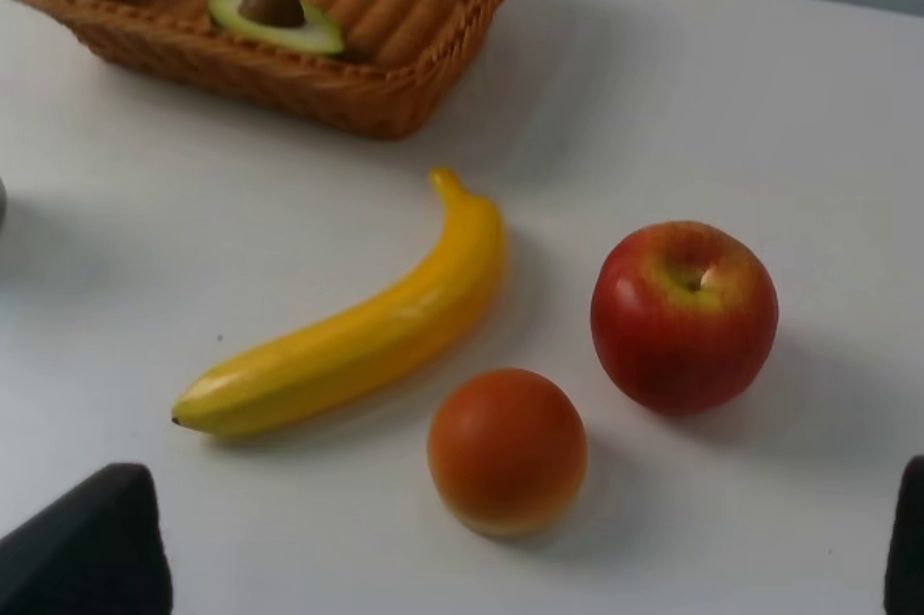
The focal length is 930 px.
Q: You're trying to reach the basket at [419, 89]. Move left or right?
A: Left
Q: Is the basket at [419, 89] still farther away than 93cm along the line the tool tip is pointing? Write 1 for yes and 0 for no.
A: 0
